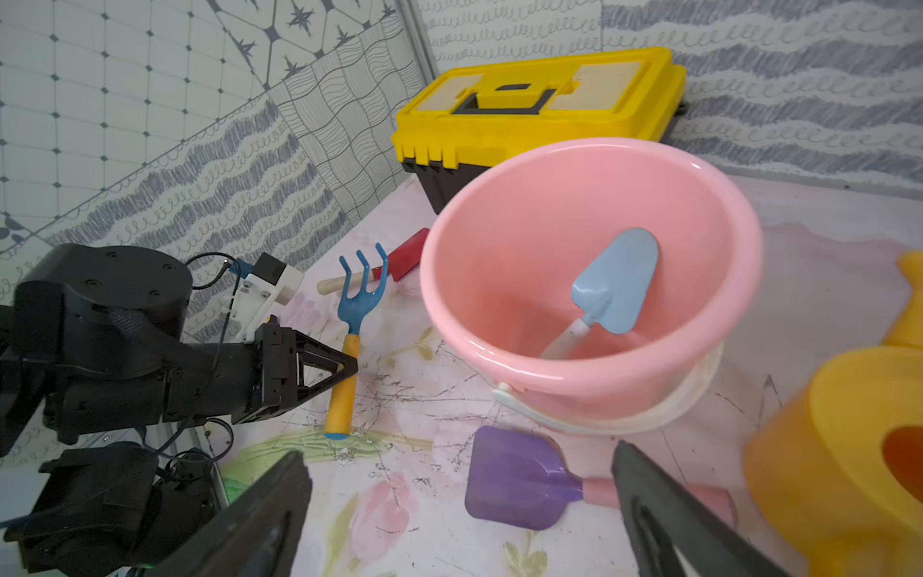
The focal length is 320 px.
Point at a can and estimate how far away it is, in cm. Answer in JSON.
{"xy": [824, 439], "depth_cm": 16.8}
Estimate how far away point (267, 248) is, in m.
0.625
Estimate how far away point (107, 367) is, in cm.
19.6
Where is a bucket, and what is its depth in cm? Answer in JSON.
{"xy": [499, 280], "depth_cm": 35.5}
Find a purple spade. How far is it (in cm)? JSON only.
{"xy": [515, 479], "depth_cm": 29.8}
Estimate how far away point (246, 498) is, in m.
0.074
